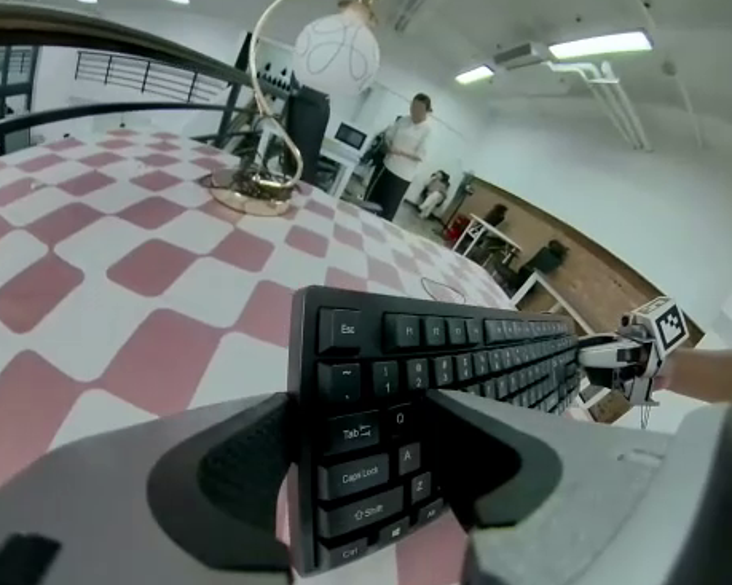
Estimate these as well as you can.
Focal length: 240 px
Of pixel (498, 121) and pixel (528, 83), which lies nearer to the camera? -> pixel (528, 83)
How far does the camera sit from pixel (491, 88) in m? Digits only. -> 3.86
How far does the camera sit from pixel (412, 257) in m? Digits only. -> 0.57
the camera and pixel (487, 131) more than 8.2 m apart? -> no
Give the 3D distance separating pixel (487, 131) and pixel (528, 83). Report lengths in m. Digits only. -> 2.04
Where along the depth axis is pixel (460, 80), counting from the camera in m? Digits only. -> 3.57
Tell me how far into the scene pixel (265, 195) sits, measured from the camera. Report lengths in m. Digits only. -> 0.38
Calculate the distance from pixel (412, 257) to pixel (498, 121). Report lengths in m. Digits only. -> 6.40
